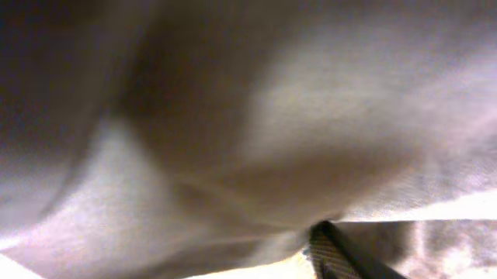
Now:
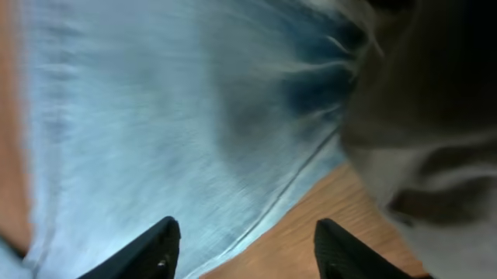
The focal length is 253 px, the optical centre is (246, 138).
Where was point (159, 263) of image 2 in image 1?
on the gripper
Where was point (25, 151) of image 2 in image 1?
out of view
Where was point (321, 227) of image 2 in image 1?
on the gripper
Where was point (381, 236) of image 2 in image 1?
out of view
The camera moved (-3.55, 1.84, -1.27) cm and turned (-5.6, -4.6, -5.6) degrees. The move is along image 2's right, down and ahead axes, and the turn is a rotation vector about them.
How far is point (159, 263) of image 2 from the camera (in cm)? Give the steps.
In image 1: it moves with the camera, so can't triangulate
Depth by eye ≈ 7.8 cm
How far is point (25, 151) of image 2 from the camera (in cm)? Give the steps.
In image 1: out of view, so can't triangulate
Depth by eye ≈ 17.4 cm
